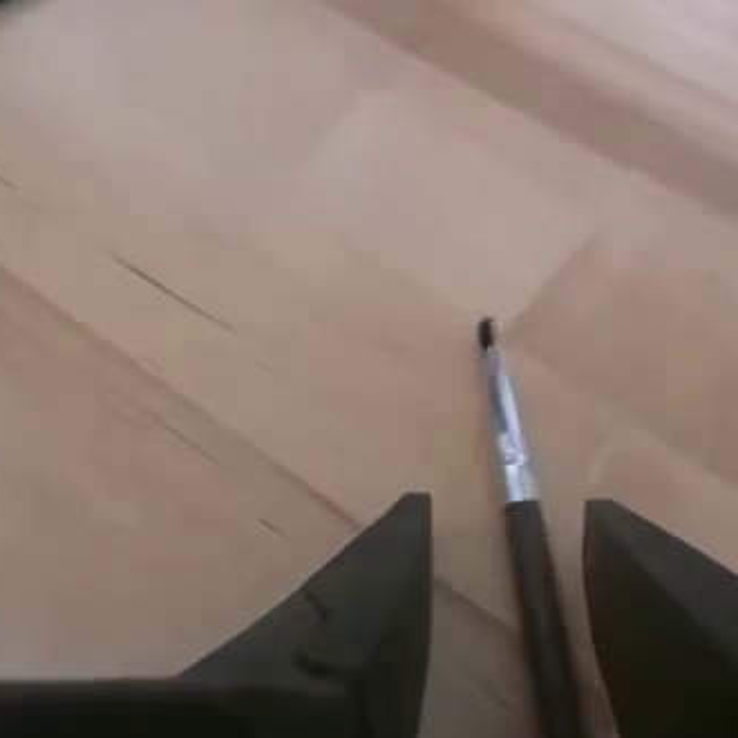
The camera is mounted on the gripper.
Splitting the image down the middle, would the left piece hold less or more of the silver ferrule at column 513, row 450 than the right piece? Less.
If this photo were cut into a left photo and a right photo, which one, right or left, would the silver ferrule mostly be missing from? Left.
